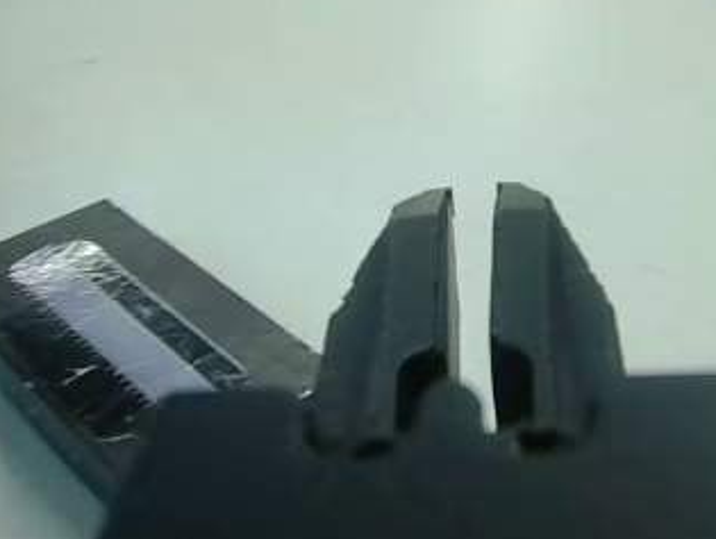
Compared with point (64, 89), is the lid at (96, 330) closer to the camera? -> Yes.
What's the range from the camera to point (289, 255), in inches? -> 10.4
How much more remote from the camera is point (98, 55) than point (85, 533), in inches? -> 7.8
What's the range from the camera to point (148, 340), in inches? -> 8.0
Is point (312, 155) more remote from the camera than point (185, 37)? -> No.
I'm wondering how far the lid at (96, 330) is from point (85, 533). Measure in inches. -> 2.1
